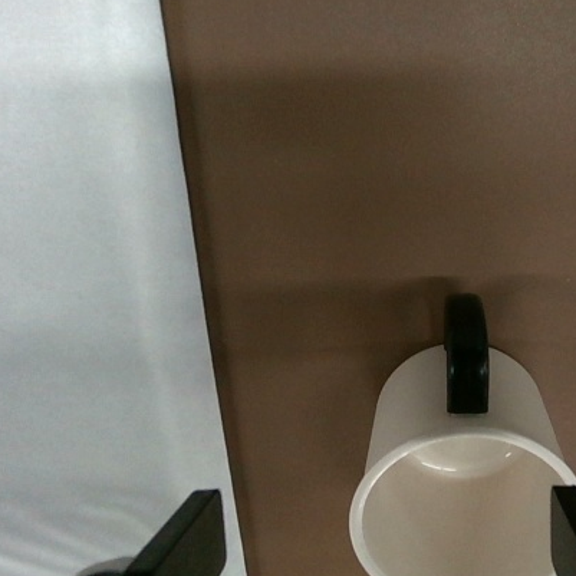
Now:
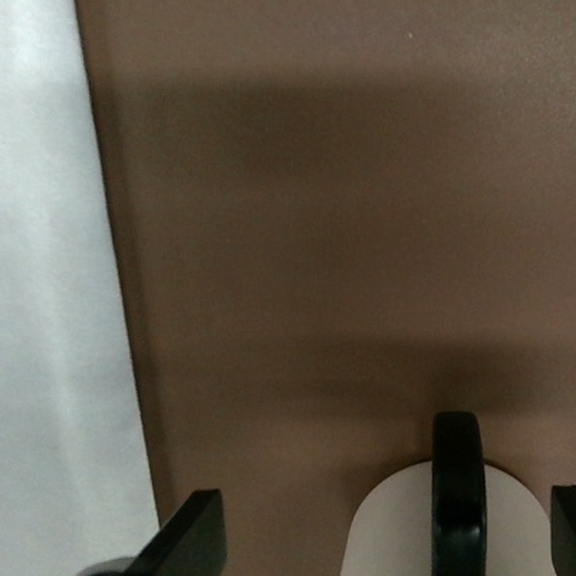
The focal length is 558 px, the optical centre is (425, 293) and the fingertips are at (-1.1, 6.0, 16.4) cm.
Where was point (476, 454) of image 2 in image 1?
[480, 319]
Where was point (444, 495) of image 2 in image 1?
[456, 345]
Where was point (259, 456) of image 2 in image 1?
[303, 352]
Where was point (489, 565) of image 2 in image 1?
[490, 401]
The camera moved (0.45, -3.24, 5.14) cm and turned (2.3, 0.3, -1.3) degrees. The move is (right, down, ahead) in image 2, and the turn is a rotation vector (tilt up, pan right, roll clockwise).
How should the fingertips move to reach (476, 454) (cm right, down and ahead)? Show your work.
Same point in image 1: (480, 319)
Lens distortion: small
Without the rotation = (480, 319) rotated by (-2.3, -0.3, 1.3) degrees = (476, 343)
Parallax in y = 343 - 454 = -111 px
Pixels from centre = 343 - 293 = 50 px
Depth = (focal length * move down - pixels from centre * move ahead) / parallax = (558 * (-3.24) - 50 * 5.14) / (-111) = (-1807.92 - 257) / (-111) = -2064.92 / (-111) = 18.6 cm
Right of the camera = (x - centre x) * depth / focal length = (476 - 425) * 18.6 / 558 = 1.7 cm
Down from the camera = (y - centre y) * depth / focal length = (454 - 293) * 18.6 / 558 = 5.4 cm
From the fingertips = (right, down, depth) - fingertips = (1.7, 5.4, 18.6) - (-1.1, 6.0, 16.4) = (2.8, -0.6, 2.2) cm
Is that point where the fingertips would close? no
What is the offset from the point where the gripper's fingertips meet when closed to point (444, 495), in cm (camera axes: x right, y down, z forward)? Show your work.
Same point in image 1: (456, 345)
Lens distortion: small
Without the rotation = (456, 345) rotated by (-2.3, -0.3, 1.3) degrees = (452, 368)
Parallax in y = 368 - 495 = -127 px
Pixels from centre = 368 - 293 = 75 px
Depth = (focal length * move down - pixels from centre * move ahead) / parallax = (558 * (-3.24) - 75 * 5.14) / (-127) = (-1807.92 - 385.5) / (-127) = -2193.42 / (-127) = 17.3 cm
Right of the camera = (x - centre x) * depth / focal length = (444 - 425) * 17.3 / 558 = 0.6 cm
Down from the camera = (y - centre y) * depth / focal length = (495 - 293) * 17.3 / 558 = 6.3 cm
From the fingertips = (right, down, depth) - fingertips = (0.6, 6.3, 17.3) - (-1.1, 6.0, 16.4) = (1.7, 0.3, 0.9) cm
Is that point where the fingertips would close? maybe
